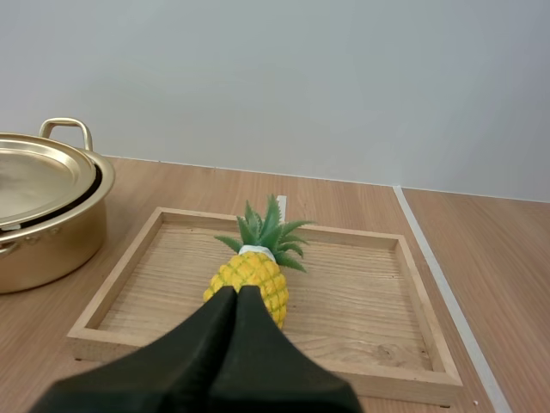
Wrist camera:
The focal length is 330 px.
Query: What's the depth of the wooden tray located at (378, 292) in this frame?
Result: 295 millimetres
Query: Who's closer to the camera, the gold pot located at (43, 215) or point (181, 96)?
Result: the gold pot located at (43, 215)
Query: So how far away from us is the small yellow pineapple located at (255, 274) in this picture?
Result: 220 millimetres
